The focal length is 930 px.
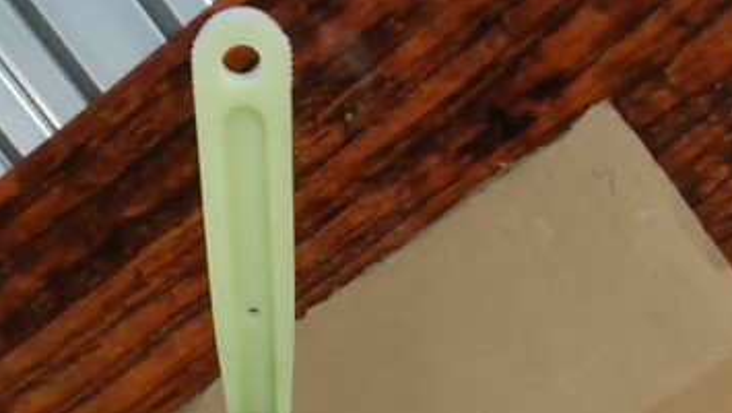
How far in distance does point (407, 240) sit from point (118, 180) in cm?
11.4

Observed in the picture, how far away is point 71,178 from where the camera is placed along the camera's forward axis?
1.144 ft

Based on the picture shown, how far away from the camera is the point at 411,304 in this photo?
1.197 feet

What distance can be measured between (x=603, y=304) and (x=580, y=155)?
2.33 inches

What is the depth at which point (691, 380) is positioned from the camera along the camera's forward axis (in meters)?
0.376

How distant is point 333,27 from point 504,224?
0.098 metres

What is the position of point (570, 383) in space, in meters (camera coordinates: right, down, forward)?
(0.079, 0.069, 0.374)

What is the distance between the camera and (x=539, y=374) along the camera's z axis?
373mm

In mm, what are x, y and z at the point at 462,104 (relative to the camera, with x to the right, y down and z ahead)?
(36, -38, 353)

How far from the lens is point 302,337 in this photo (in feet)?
1.197

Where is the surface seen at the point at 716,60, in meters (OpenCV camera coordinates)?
(0.126, -0.053, 0.355)

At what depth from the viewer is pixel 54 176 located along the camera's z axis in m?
0.348

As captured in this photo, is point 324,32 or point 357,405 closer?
point 324,32

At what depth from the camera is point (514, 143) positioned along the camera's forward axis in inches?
14.04

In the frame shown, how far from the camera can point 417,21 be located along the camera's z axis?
346 millimetres

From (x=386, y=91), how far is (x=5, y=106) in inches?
5.69

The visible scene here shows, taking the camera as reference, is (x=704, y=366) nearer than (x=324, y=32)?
No

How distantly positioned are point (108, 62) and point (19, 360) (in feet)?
0.409

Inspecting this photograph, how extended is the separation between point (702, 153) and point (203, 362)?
206 millimetres

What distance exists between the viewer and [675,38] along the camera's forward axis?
353 millimetres
